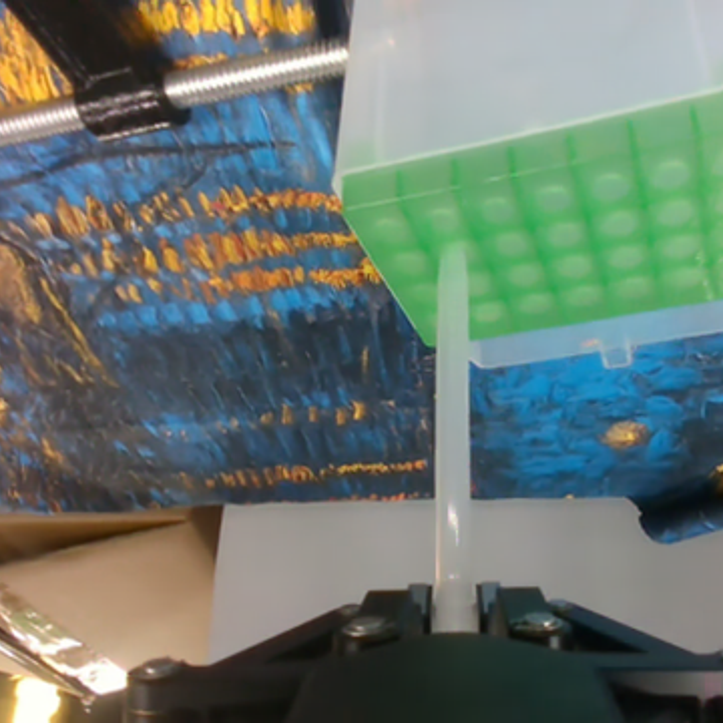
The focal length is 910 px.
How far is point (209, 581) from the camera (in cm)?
133.6
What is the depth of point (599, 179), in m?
0.255
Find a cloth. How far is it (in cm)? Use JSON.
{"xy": [123, 342], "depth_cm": 57.9}
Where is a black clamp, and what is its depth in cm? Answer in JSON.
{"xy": [127, 109], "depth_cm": 37.6}
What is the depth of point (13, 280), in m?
0.517
